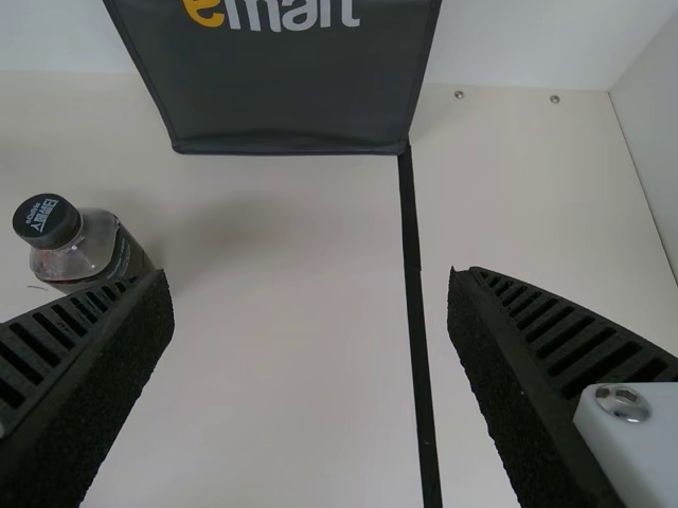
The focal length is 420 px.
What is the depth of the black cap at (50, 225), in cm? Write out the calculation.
Real size ≈ 4.1 cm
Edge pixels: (26, 201), (67, 242)
Apparent size = sqrt((67 - 26)^2 + (242 - 201)^2) = 58 px
Distance = focal length * real size / apparent size = 420 * 4.1 / 58 = 29.7 cm
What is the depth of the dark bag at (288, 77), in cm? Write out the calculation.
Real size ≈ 28.9 cm
Edge pixels: (142, 77), (422, 77)
Apparent size = 422 - 142 = 280 px
Distance = focal length * real size / apparent size = 420 * 28.9 / 280 = 43.4 cm
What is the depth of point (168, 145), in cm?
53.1
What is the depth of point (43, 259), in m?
0.32
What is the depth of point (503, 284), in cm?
10.2
